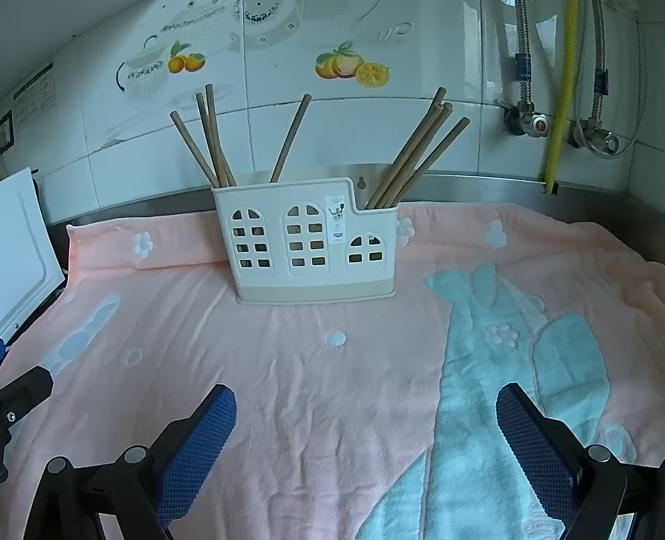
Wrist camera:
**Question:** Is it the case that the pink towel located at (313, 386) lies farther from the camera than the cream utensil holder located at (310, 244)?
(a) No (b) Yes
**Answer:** a

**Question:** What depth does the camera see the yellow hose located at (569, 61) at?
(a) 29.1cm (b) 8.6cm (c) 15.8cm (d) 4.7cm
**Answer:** a

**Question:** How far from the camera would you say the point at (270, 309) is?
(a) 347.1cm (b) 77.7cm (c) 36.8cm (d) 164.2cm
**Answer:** c

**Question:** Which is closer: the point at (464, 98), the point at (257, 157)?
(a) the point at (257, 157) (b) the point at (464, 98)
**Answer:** b

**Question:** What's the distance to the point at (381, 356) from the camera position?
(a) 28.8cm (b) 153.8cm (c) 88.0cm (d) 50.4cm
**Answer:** a

